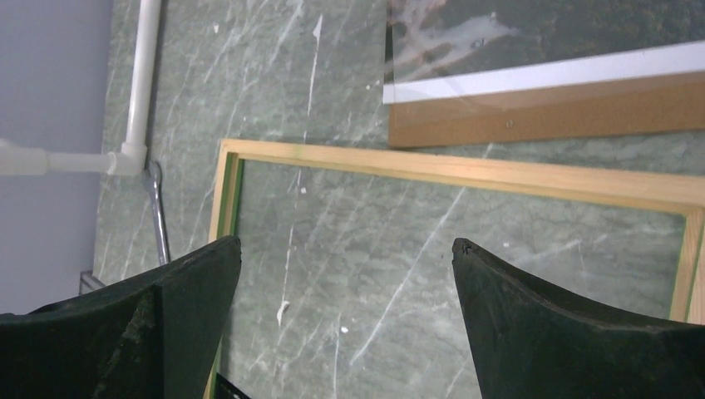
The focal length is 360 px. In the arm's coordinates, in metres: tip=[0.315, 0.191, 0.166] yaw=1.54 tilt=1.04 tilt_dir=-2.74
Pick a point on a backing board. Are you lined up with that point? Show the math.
Backing board: pixel (539, 117)
Spot straight below the gripper: (471, 227)
Gap right in the picture ~ 0.050 m
Gap up in the picture ~ 0.077 m
Picture right, in the arm's axes = (cos(yaw), sin(yaw)) = (cos(1.54), sin(1.54)) = (0.031, 1.000)
Picture up, in the arm's axes = (-sin(yaw), cos(yaw)) = (-1.000, 0.031)
Move = gap right * picture right + gap up * picture up = 0.050 * (0.031, 1.000) + 0.077 * (-1.000, 0.031) = (-0.075, 0.052) m
Goal = tip + move = (0.315, 0.191) + (-0.075, 0.052) = (0.240, 0.243) m
Length of the move = sqrt((-0.075)**2 + 0.052**2) = 0.091 m
Lined up (within 0.02 m)? 0.091 >= 0.02, so no
